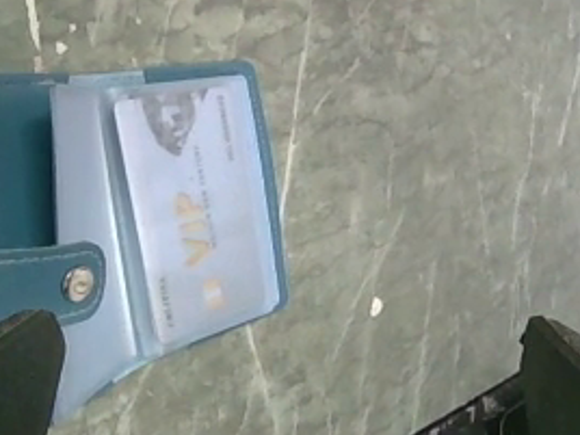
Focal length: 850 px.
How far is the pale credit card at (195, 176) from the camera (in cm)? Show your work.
Physical size ≈ 9.2 cm
Endpoints: (177, 82), (224, 327)
Size in the image = √((224 - 177)² + (327 - 82)²) = 249 px
Depth = focal length × physical size / size in the image = 850 × 9.2 / 249 = 31.4 cm
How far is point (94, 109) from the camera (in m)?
0.278
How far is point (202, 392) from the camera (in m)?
0.328
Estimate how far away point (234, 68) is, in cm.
33.9
